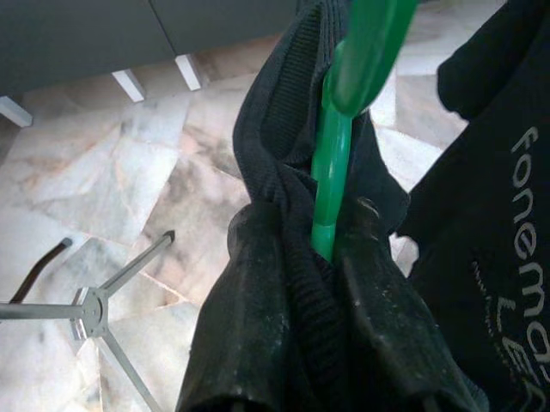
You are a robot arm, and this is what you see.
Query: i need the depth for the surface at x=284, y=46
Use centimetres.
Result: 10.1 cm, roughly.
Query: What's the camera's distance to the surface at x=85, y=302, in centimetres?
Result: It's 53.1 cm away.
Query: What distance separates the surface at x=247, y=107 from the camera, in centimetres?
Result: About 10.7 cm.
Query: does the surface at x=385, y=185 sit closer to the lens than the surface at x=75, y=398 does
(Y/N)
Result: Y
